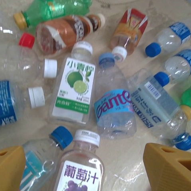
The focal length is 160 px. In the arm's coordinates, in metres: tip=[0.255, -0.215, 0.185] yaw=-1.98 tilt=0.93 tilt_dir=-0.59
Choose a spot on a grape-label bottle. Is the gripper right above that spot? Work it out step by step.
Grape-label bottle: at (80, 175)
Where the gripper would land: (59, 160)
Gap right in the picture: about 0.028 m
Gap up in the picture: about -0.017 m
Picture right, in the arm's axes = (cos(yaw), sin(yaw)) = (cos(-1.98), sin(-1.98)) = (-0.398, -0.917)
Picture up, in the arm's axes = (-sin(yaw), cos(yaw)) = (0.917, -0.398)
Move = gap right * picture right + gap up * picture up = 0.028 * (-0.398, -0.917) + (-0.017) * (0.917, -0.398) = (-0.027, -0.019) m
New position = tip + move = (0.255, -0.215) + (-0.027, -0.019) = (0.228, -0.234) m
Distance to move = sqrt((-0.027)^2 + (-0.019)^2) = 0.033 m
Lined up (within 0.02 m)? 0.033 >= 0.02, so no
